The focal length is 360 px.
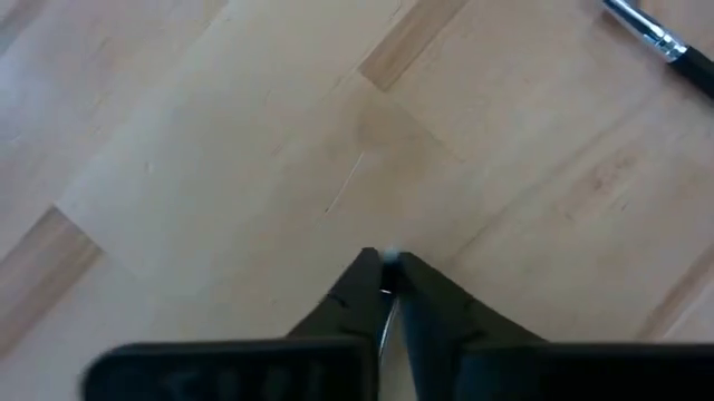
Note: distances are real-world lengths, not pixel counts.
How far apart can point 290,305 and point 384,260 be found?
0.028m

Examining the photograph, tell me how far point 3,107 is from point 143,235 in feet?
0.169

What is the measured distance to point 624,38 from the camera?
8.7 cm

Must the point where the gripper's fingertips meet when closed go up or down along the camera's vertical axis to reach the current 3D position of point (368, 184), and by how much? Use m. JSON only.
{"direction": "up", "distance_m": 0.024}

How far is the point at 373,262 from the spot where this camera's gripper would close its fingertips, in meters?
0.019

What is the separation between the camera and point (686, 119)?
0.088 m

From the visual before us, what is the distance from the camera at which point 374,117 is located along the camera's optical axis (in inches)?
3.61

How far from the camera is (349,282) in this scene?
8.2 cm

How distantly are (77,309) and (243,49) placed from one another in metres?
0.084

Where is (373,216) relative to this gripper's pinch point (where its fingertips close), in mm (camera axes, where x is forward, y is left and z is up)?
(-16, 7, 16)

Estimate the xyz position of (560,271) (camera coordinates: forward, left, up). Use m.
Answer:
(0.091, -0.051, -0.017)

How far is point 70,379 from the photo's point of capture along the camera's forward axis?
0.325 ft

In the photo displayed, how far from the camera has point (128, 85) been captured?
0.095m

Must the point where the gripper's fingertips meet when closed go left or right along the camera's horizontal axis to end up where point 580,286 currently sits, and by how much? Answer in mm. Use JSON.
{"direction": "right", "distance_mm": 46}

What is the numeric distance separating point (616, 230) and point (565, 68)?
0.139 ft

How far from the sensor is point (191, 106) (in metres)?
0.094

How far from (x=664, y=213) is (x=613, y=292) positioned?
0.076 feet

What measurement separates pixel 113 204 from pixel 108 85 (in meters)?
0.032

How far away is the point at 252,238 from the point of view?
0.095 m

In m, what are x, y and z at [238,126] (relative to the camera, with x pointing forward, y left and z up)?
(0.094, 0.032, 0.020)

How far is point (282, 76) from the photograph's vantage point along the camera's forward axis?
0.092 metres

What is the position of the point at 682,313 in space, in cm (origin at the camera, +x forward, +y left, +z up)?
(9.0, -8.1, -2.8)
